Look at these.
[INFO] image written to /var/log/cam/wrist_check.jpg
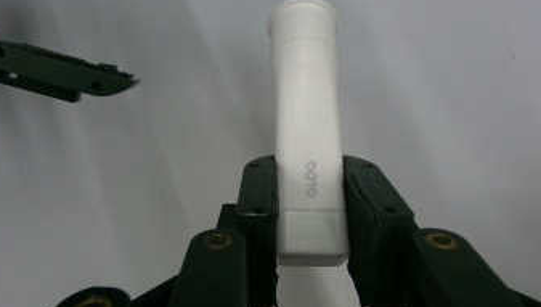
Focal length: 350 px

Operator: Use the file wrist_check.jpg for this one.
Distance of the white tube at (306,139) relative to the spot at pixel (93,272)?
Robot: 0.149 m
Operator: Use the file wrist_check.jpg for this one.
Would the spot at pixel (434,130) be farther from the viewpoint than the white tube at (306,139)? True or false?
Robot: true
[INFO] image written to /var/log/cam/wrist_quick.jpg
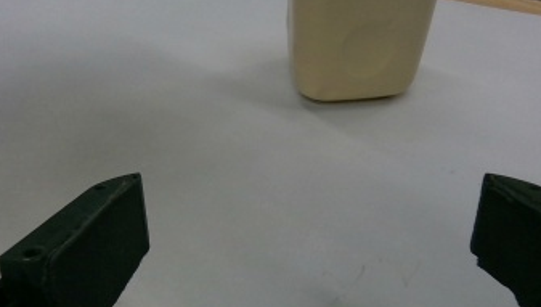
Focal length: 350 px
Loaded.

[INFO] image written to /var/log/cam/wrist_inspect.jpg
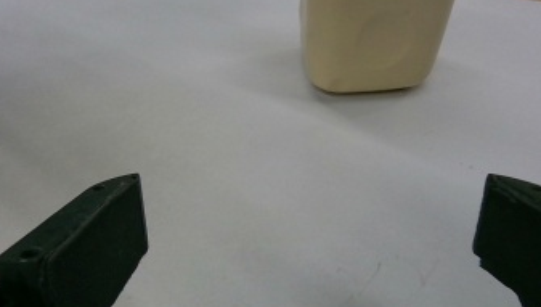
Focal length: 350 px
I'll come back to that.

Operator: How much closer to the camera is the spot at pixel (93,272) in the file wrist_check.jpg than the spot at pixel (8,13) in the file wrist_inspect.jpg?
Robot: 0.198 m
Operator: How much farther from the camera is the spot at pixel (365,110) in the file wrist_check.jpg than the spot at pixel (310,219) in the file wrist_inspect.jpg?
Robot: 0.028 m
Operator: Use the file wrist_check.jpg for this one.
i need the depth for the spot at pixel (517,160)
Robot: 0.185 m
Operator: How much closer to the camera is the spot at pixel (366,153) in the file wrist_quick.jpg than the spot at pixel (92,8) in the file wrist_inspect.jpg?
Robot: 0.165 m
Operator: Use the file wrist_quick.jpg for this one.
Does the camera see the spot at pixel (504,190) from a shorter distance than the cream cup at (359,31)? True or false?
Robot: true
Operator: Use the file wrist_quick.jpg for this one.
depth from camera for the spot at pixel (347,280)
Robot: 0.149 m
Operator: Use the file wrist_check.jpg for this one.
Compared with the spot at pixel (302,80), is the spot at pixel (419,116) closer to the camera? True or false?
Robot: false
